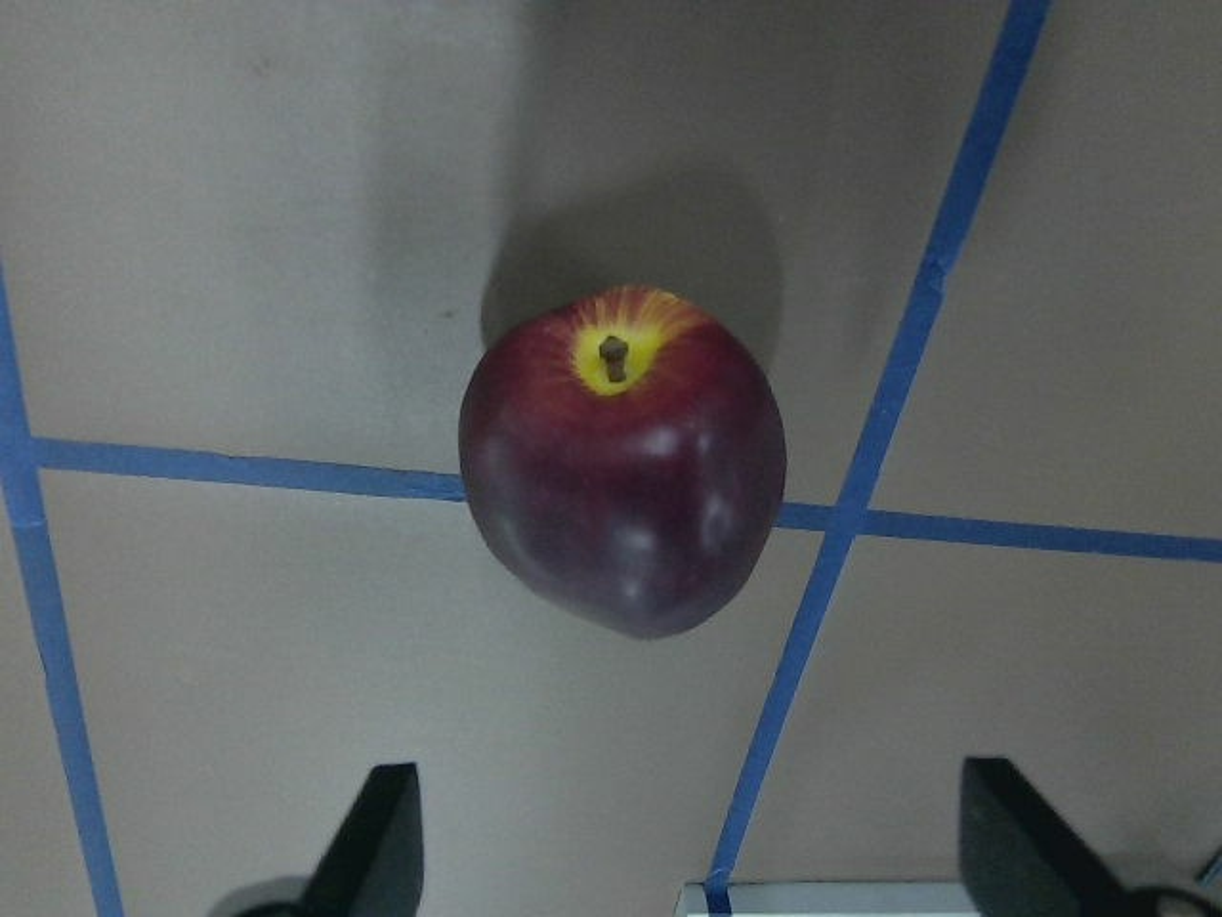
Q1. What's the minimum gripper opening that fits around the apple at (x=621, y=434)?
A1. Maybe 7.6 cm.

